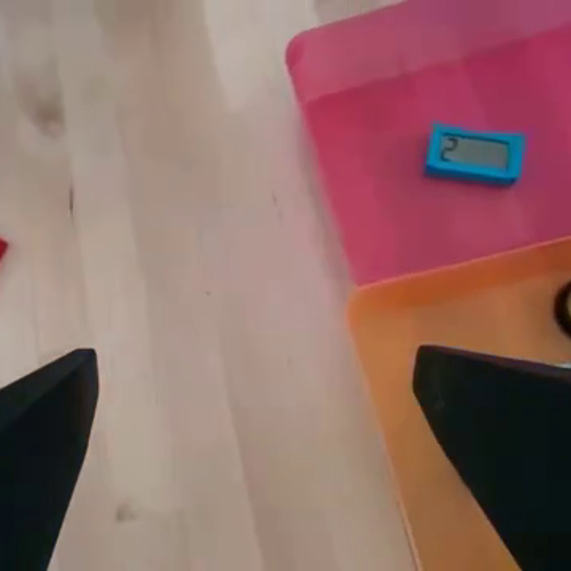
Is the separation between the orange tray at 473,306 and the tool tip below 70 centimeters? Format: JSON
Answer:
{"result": true}
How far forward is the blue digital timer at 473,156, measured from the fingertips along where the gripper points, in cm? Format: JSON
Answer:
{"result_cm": 28}
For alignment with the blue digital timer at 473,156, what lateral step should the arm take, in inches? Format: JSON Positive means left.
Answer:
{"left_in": -7}
